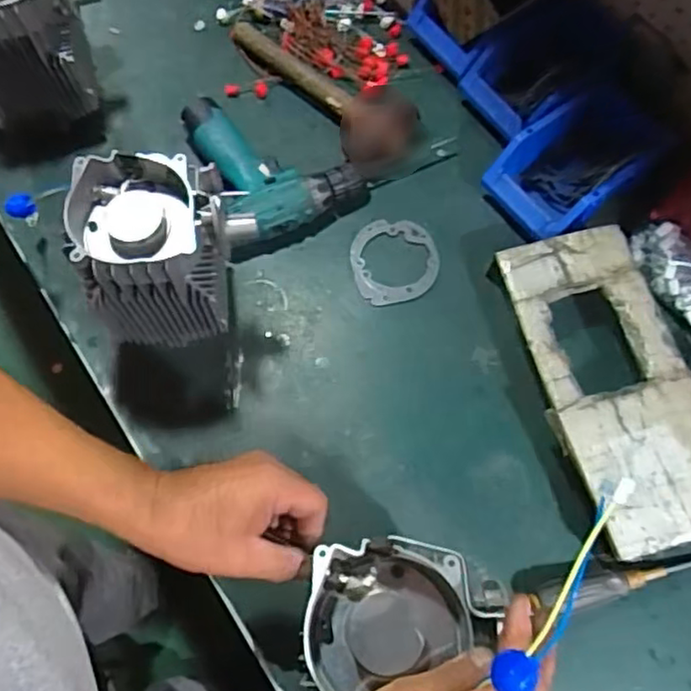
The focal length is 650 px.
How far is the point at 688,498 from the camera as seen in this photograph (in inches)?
24.08

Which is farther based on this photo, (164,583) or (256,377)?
(164,583)

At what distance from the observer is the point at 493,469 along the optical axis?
66.4cm

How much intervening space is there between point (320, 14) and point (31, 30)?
0.372 m

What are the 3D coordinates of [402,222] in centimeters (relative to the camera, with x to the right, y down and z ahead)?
(6.7, -14.7, 77.0)

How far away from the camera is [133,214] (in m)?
0.585

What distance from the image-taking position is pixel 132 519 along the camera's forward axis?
0.401m

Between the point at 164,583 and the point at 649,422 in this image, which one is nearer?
the point at 649,422

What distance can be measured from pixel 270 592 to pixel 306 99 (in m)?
0.590

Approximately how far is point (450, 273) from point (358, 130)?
0.724ft

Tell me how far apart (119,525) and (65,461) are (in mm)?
56

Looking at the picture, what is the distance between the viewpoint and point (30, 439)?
37.1 cm

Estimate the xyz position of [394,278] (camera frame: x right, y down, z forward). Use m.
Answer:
(0.056, -0.077, 0.746)

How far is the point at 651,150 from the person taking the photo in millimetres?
726

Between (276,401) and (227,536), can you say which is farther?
(276,401)

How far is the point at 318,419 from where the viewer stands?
2.261ft

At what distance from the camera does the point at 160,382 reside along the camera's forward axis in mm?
704

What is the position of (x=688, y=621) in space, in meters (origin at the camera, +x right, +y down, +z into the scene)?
(0.326, 0.262, 0.627)

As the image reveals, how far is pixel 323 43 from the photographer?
0.849m

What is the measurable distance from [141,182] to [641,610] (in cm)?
62.3

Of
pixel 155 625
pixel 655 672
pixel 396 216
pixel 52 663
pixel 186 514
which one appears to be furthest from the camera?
pixel 155 625

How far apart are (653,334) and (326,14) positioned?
58.1 cm

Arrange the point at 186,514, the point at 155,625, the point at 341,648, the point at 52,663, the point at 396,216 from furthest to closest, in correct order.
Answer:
the point at 155,625 > the point at 396,216 > the point at 341,648 > the point at 186,514 > the point at 52,663
